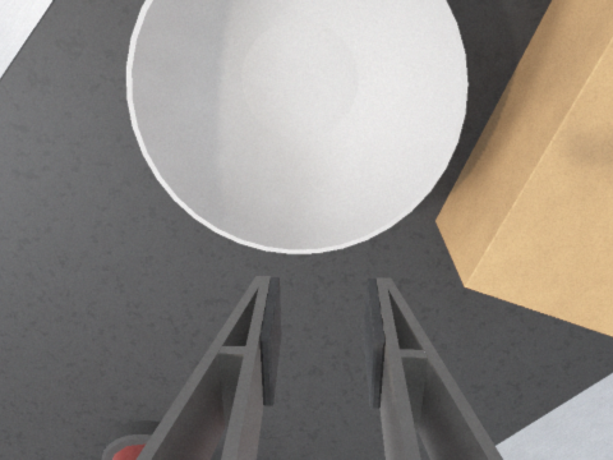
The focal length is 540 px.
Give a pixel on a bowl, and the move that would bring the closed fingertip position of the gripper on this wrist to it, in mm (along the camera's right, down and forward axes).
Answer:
[296,113], offset (-10, -99, 266)

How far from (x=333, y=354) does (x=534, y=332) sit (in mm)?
175

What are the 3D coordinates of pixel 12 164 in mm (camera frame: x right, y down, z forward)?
(-223, -50, 407)

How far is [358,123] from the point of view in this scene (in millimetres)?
380

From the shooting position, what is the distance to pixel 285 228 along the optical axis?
36.7 cm

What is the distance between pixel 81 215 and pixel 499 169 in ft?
1.03

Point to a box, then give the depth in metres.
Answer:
[591,162], 0.297 metres

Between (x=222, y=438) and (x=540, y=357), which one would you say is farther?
(x=222, y=438)

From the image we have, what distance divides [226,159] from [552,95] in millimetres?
210

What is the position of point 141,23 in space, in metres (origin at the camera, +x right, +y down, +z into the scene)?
(-0.090, -0.112, 0.292)

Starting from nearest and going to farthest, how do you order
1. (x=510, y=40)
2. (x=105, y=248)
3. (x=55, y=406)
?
1. (x=510, y=40)
2. (x=105, y=248)
3. (x=55, y=406)

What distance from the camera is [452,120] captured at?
318 millimetres

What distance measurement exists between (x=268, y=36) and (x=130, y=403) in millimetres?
362

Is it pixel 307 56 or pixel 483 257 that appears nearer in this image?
pixel 483 257

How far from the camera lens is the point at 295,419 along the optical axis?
1.703ft

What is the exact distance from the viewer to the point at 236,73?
368 millimetres

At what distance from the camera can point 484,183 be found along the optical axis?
0.36 meters

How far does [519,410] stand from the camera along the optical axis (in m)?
0.51

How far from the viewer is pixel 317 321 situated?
0.47m
